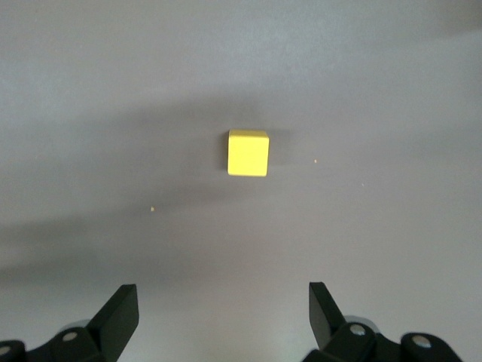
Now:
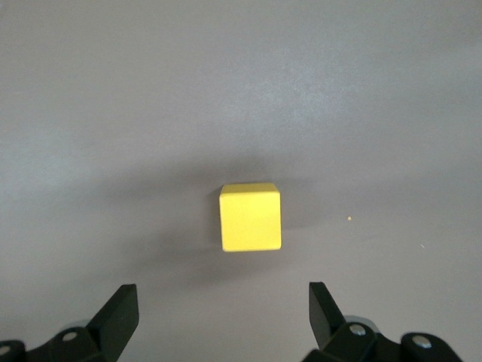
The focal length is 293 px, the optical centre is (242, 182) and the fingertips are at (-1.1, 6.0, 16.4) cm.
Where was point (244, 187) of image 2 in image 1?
[245, 132]
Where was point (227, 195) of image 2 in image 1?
[233, 137]
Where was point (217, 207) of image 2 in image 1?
[223, 145]
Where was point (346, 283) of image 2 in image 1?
[307, 204]
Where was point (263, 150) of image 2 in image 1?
[261, 102]
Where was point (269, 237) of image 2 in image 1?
[259, 168]
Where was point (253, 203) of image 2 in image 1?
[250, 144]
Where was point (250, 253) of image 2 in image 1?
[245, 177]
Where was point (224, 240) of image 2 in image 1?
[229, 166]
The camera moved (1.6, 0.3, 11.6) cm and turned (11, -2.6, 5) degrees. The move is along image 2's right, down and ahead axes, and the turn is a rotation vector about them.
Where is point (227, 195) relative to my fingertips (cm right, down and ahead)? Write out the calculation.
Match in image 1: (233, 137)
Lens distortion: small
With the camera's turn undone = (233, 137) rotated by (-11, 2.6, -5) degrees = (245, 194)
Shift in x = 245 - 227 = 18 px
Pixels from centre = 245 - 242 = 3 px
Depth = (focal length · move right - pixels from centre · move ahead) / shift = (293 · 1.6 - 3 · 11.6) / 18 = (468.8 - 34.8) / 18 = 434 / 18 = 24.1 cm
Right of the camera = (x - centre x) · depth / focal length = (227 - 242) · 24.1 / 293 = -1.2 cm
Down from the camera = (y - centre y) · depth / focal length = (195 - 182) · 24.1 / 293 = 1.1 cm
From the fingertips = (right, down, depth) - fingertips = (-1.2, 1.1, 24.1) - (-1.1, 6.0, 16.4) = (-0.1, -4.9, 7.7) cm
Between the fingers? no
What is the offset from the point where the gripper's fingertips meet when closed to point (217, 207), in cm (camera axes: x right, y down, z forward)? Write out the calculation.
Match in image 1: (223, 145)
Lens distortion: small
With the camera's turn undone = (223, 145) rotated by (-11, 2.6, -5) degrees = (236, 203)
Shift in x = 236 - 217 = 19 px
Pixels from centre = 236 - 242 = -6 px
Depth = (focal length · move right - pixels from centre · move ahead) / shift = (293 · 1.6 - (-6) · 11.6) / 19 = (468.8 - (-69.6)) / 19 = 538.4 / 19 = 28.3 cm
Right of the camera = (x - centre x) · depth / focal length = (217 - 242) · 28.3 / 293 = -2.4 cm
Down from the camera = (y - centre y) · depth / focal length = (207 - 182) · 28.3 / 293 = 2.4 cm
From the fingertips = (right, down, depth) - fingertips = (-2.4, 2.4, 28.3) - (-1.1, 6.0, 16.4) = (-1.3, -3.6, 11.9) cm
Between the fingers? no
